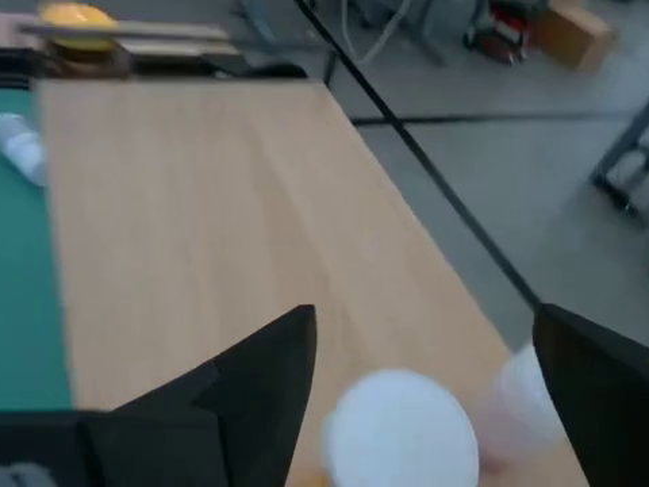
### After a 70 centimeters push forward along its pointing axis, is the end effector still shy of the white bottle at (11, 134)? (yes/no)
no

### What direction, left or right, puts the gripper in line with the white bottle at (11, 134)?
I'm going with left.

